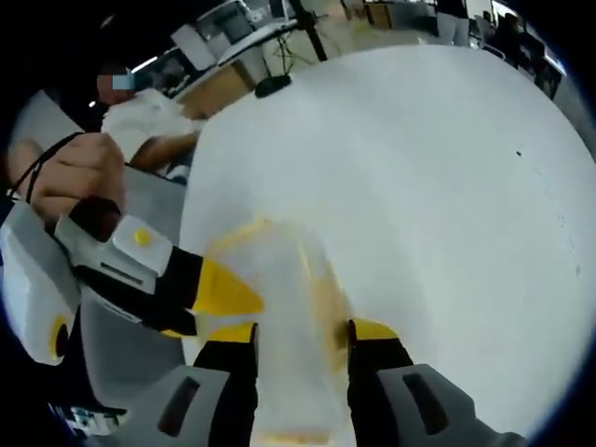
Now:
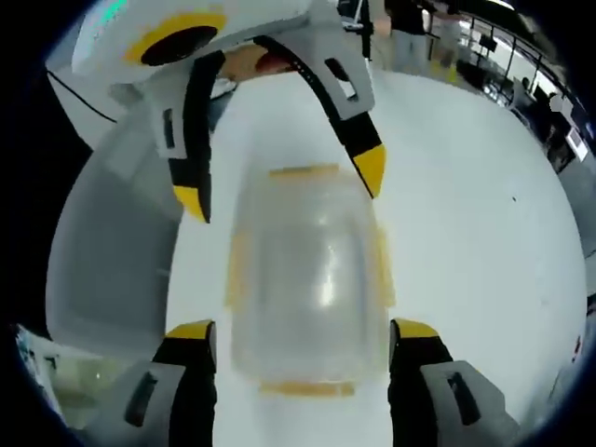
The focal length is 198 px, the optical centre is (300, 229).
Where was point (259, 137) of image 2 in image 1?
[222, 184]
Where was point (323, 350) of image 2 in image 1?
[312, 389]
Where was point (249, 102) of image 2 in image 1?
[211, 146]
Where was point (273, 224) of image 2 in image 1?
[246, 277]
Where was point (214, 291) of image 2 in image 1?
hidden
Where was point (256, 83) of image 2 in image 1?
[216, 121]
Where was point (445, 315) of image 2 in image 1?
[446, 336]
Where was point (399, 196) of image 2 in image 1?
[368, 208]
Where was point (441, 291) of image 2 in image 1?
[438, 310]
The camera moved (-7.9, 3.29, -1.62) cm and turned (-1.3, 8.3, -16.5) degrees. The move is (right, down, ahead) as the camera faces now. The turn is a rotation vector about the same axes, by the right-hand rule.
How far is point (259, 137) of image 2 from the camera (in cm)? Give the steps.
Match in image 1: (222, 184)
Lens distortion: too large to triangulate
Depth by eye ≈ 31.1 cm
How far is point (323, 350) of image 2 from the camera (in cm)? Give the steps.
Match in image 1: (312, 389)
Lens distortion: too large to triangulate
Depth by eye ≈ 16.9 cm
